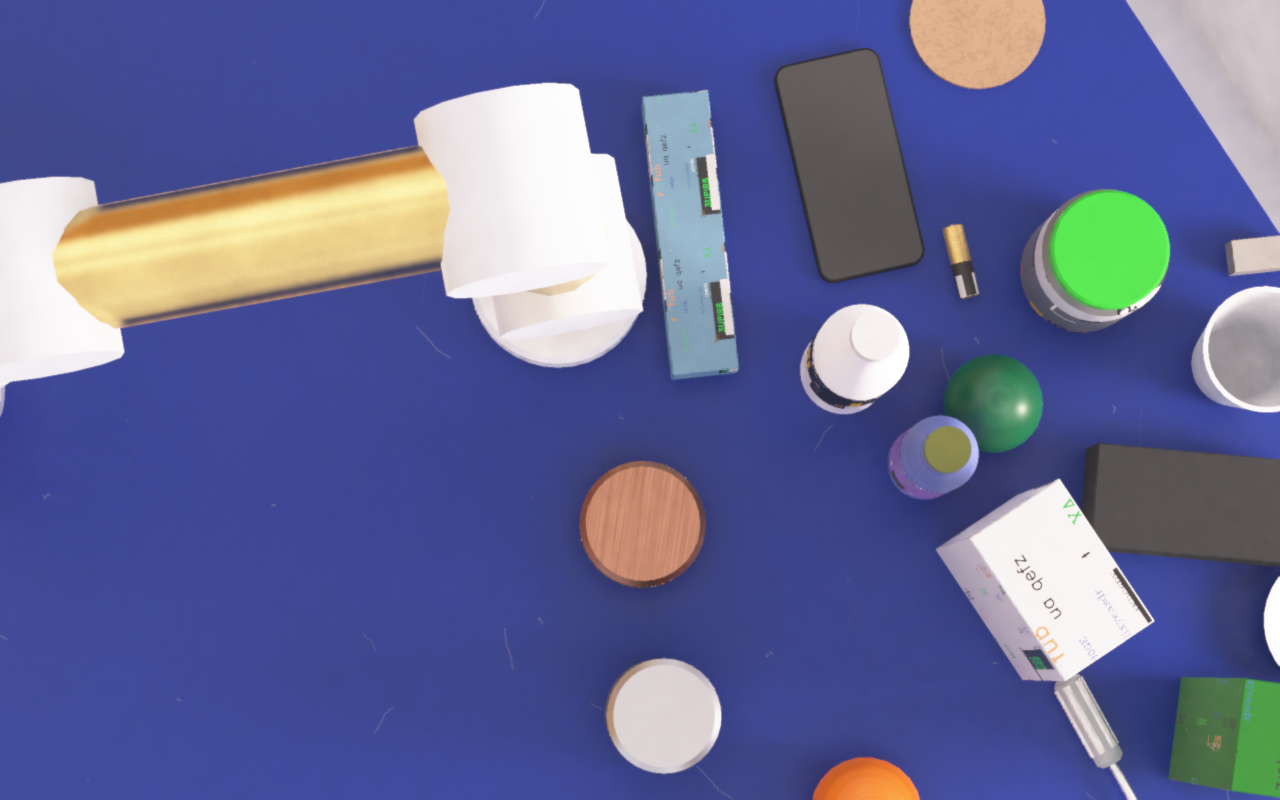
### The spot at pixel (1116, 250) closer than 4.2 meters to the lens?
Yes

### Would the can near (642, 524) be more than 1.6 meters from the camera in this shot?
Yes

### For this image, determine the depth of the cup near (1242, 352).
2.18 meters

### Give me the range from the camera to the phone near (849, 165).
2.18 meters

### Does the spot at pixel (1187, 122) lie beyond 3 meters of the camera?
No

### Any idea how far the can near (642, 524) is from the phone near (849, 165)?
0.29 meters

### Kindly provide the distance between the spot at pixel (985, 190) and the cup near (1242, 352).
0.21 meters

